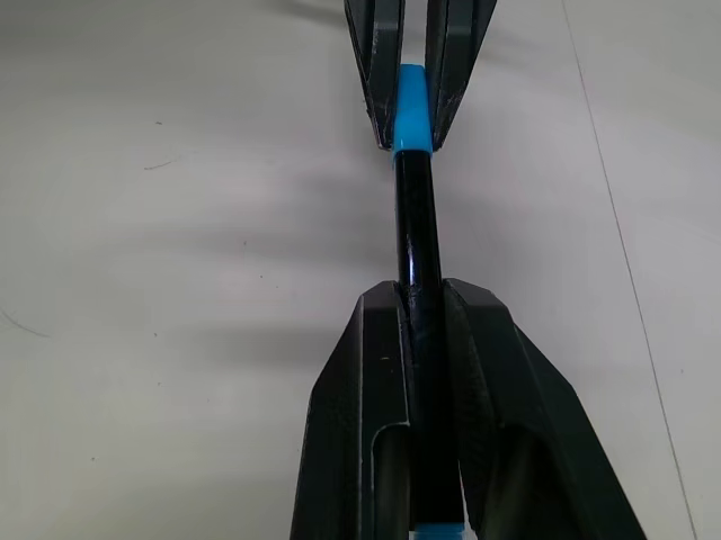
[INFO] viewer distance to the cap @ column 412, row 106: 4.5 in
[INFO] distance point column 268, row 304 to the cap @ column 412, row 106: 3.7 in
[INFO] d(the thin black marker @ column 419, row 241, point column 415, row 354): 1.1 in
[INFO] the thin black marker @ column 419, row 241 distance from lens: 3.9 in
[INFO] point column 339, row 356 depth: 2.8 in
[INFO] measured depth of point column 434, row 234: 3.9 in
